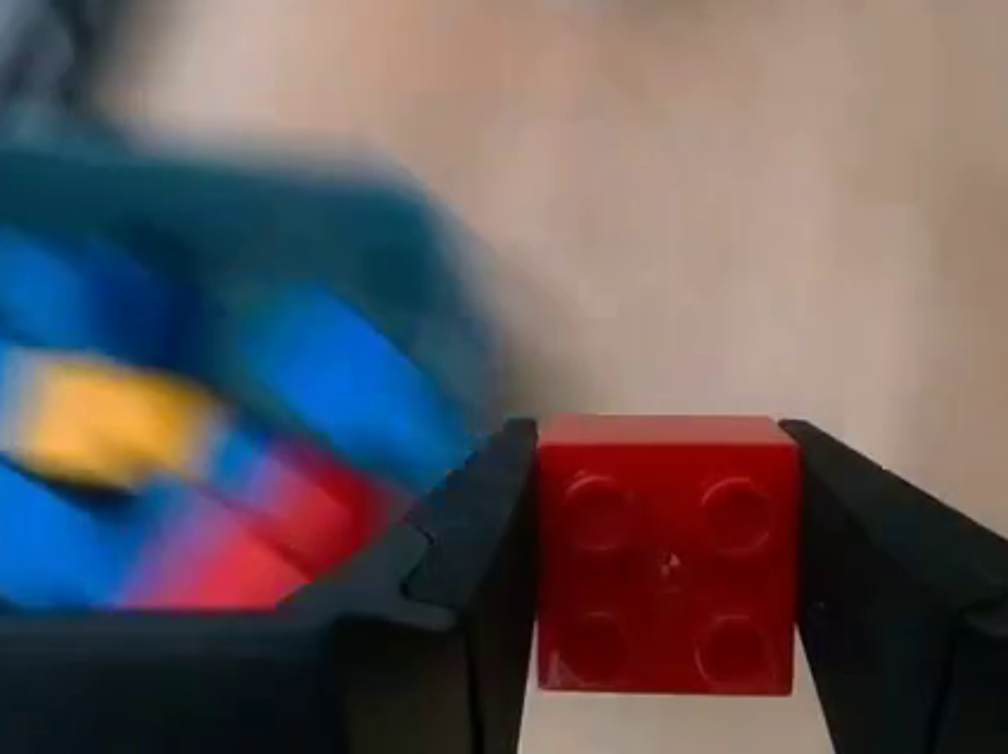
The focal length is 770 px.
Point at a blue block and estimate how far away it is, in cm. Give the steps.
Location: (337, 373)
Edges: (323, 433), (397, 350)
Size in the image = √((397 - 323)² + (433 - 350)²) = 111 px
Actual size ≈ 3.3 cm
Distance from the camera = focal length · actual size / size in the image = 770 · 3.3 / 111 = 22.9 cm
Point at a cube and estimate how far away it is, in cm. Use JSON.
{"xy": [665, 489], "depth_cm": 8.8}
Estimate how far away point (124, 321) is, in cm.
23.6
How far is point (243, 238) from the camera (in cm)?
23.6
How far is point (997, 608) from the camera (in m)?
0.058
